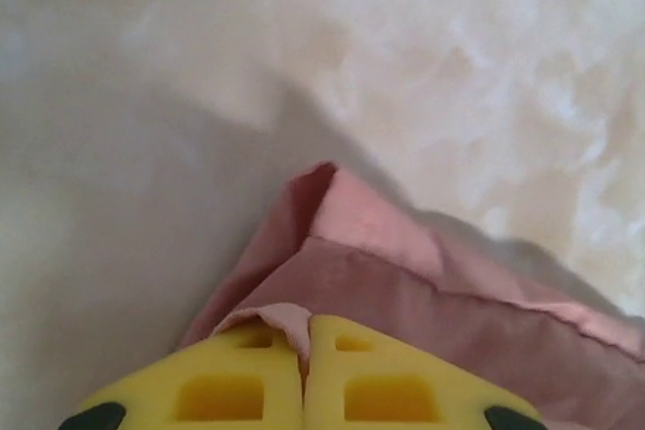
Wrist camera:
### Which horizontal and vertical shift centers the end effector on the pink hem at (289, 322), in millimetres?
left: 2mm, up: 9mm

### What's the camera depth reading for the pink hem at (289, 322)?
[a] 47mm [b] 85mm
b

